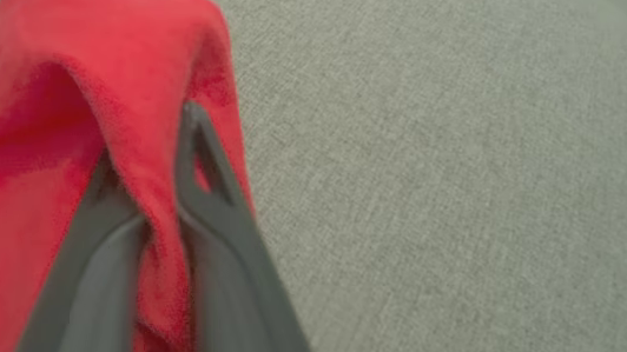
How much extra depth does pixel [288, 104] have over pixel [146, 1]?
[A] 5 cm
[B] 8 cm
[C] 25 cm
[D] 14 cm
[D]
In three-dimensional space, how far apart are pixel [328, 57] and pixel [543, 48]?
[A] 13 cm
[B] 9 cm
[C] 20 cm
[A]
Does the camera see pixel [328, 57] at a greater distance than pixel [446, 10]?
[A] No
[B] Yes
[A]
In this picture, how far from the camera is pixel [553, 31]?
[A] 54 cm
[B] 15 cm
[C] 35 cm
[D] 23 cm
[C]
